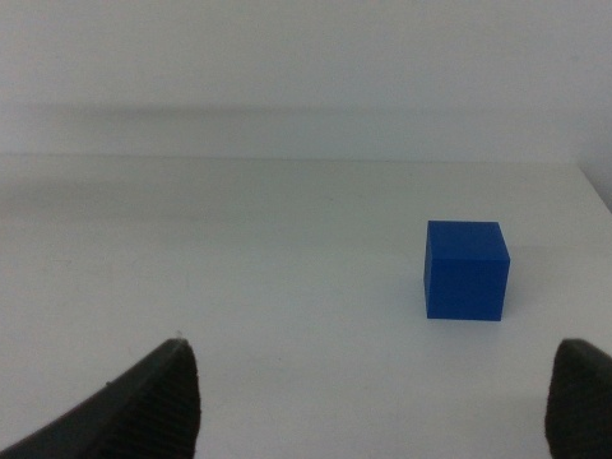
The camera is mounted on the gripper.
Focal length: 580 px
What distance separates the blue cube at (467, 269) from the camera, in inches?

14.2 inches

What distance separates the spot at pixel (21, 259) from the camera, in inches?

18.6 inches

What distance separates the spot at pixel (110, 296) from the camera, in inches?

16.9 inches

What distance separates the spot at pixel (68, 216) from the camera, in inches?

21.1 inches

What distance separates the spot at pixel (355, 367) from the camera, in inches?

14.1 inches

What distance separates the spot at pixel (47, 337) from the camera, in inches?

15.4 inches

